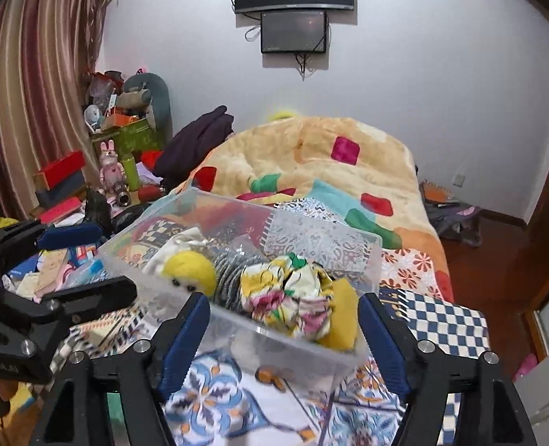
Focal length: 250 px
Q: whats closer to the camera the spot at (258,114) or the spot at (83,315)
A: the spot at (83,315)
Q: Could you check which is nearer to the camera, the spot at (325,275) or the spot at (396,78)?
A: the spot at (325,275)
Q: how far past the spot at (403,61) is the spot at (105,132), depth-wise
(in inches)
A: 8.5 inches
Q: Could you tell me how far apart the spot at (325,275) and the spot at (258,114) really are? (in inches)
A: 61.4 inches
